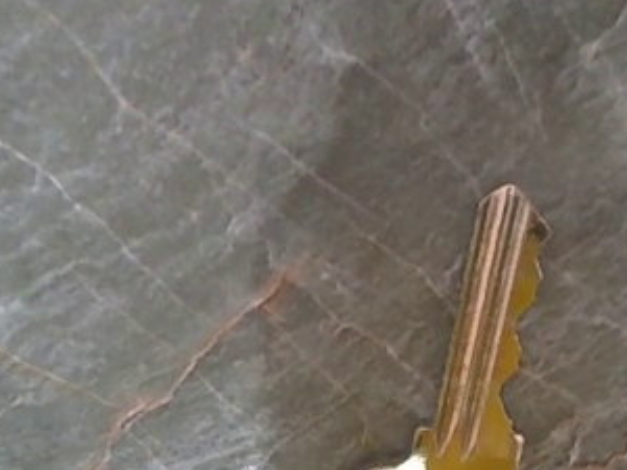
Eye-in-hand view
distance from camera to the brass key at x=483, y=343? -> The brass key at x=483, y=343 appears at a camera distance of 8.5 centimetres.
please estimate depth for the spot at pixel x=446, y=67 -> Relative to the camera, the spot at pixel x=446, y=67 sits at a depth of 7.9 centimetres.
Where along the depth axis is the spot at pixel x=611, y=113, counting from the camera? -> The camera is separated from the spot at pixel x=611, y=113 by 7.7 centimetres.
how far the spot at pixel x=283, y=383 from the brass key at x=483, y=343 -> A straight line from the spot at pixel x=283, y=383 to the brass key at x=483, y=343 would be 2.4 centimetres long.
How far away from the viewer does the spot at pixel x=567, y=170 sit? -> In camera coordinates, the spot at pixel x=567, y=170 has a depth of 8.0 centimetres.
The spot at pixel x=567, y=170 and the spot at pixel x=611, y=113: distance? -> distance from the spot at pixel x=567, y=170 to the spot at pixel x=611, y=113 is roughly 0.7 centimetres
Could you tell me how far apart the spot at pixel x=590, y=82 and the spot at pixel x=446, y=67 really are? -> Measured point to point, the spot at pixel x=590, y=82 and the spot at pixel x=446, y=67 are 1.4 centimetres apart.
